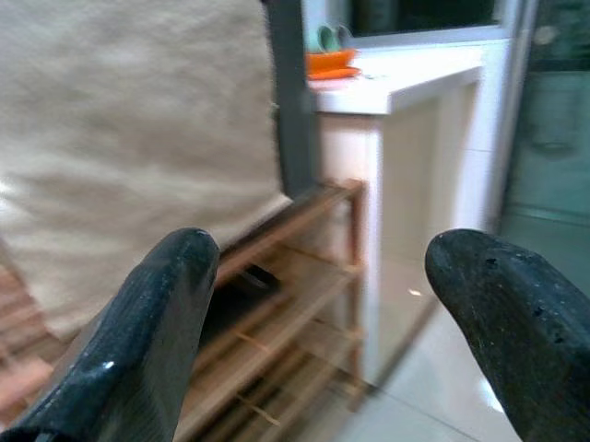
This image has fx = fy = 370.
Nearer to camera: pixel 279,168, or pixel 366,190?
pixel 279,168
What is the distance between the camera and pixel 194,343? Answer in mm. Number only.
93
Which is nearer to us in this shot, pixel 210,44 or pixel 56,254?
pixel 56,254
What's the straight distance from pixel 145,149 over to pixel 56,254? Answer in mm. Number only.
130
